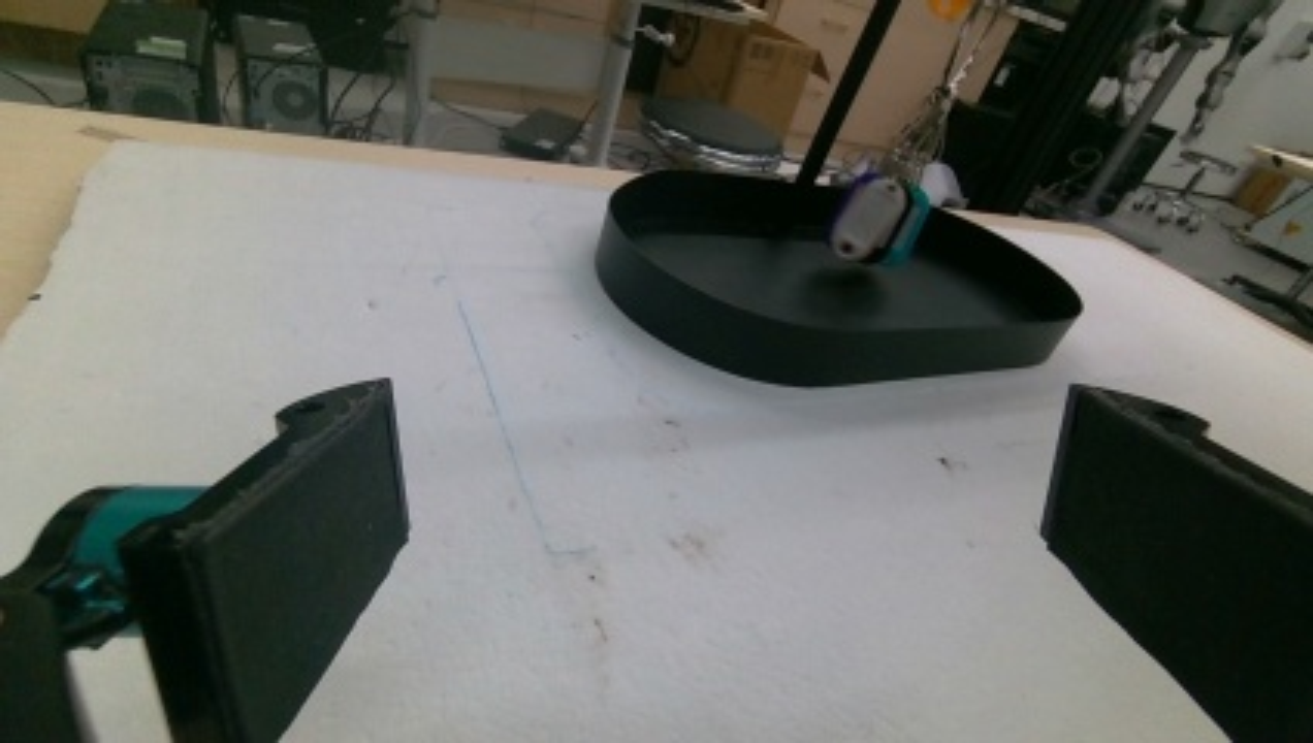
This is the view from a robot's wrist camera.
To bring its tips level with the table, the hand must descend 86 millimeters.
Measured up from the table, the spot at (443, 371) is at 0 millimeters.
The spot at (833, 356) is 18 millimeters above the table.
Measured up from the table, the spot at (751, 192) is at 26 millimeters.
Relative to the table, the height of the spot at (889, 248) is 27 millimeters.
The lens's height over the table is 154 millimeters.
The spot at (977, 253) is 16 millimeters above the table.
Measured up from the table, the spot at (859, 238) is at 28 millimeters.
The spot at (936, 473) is 0 millimeters above the table.
